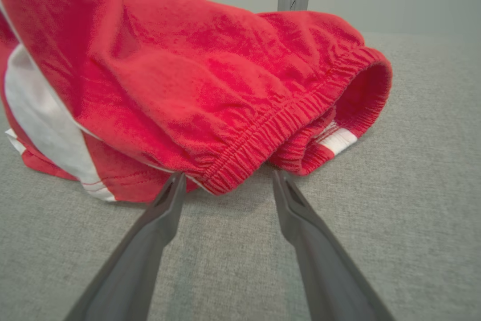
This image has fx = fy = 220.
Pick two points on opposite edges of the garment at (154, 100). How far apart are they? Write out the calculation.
Real size ~ 22.6 cm
Opposite edges: (2, 100), (385, 100)
Apparent size = 385 - 2 = 383 px
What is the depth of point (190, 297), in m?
0.114
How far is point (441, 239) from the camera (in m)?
0.115
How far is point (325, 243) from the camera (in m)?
0.069
